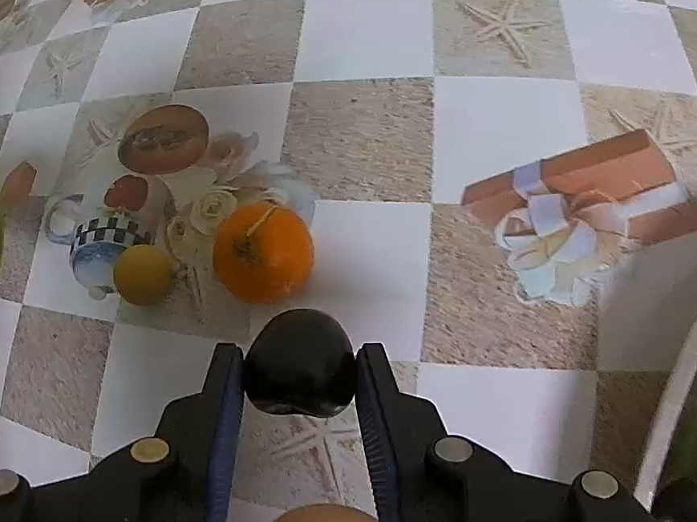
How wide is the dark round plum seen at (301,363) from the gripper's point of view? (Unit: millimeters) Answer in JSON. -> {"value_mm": 27}
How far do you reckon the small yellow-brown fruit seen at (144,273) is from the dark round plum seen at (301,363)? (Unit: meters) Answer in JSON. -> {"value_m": 0.104}
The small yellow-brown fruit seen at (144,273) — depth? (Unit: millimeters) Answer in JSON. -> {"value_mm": 192}
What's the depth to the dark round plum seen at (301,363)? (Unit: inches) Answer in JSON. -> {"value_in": 4.3}
